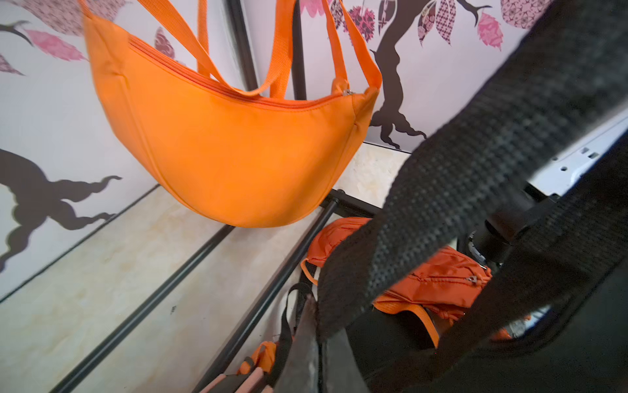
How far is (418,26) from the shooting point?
51.7 cm

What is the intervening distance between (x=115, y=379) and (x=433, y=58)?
82.5cm

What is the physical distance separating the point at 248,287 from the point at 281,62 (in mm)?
342

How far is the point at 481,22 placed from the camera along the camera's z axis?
0.47 meters

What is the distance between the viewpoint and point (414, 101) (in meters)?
0.62

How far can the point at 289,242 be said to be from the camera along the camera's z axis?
1.482ft

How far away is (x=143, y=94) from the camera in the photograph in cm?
22.0

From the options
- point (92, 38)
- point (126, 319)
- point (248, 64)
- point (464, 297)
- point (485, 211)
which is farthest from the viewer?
point (248, 64)

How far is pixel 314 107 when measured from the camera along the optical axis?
0.27 metres

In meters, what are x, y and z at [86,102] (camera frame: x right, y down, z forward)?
(-0.486, -0.169, 0.463)

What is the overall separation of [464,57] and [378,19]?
0.22m

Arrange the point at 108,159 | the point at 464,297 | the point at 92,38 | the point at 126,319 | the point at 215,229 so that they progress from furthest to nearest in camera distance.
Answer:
the point at 108,159 → the point at 215,229 → the point at 126,319 → the point at 464,297 → the point at 92,38

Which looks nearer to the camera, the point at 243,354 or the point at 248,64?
the point at 243,354

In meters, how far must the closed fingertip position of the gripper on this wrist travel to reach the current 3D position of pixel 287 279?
0.30

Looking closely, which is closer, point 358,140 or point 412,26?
point 358,140

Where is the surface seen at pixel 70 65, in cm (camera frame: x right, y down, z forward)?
(-48.4, -22.6, 42.9)

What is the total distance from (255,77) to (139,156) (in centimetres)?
69.7

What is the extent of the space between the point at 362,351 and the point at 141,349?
0.33m

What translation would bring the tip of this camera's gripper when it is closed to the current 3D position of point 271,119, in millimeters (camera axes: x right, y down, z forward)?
(-55, -132, 178)

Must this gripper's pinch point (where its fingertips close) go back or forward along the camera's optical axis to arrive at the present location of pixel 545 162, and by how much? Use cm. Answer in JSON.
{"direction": "back", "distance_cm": 4.7}

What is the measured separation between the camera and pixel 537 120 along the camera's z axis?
0.157ft

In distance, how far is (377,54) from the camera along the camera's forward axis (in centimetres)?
59.2

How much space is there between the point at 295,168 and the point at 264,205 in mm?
60

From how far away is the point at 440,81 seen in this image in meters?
0.56

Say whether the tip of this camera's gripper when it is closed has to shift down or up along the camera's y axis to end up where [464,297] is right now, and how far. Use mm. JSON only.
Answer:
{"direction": "down", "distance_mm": 95}

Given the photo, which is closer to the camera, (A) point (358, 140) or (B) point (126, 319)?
(A) point (358, 140)

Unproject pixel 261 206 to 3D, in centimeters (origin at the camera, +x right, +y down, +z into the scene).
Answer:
(-7.1, 2.1, 28.4)
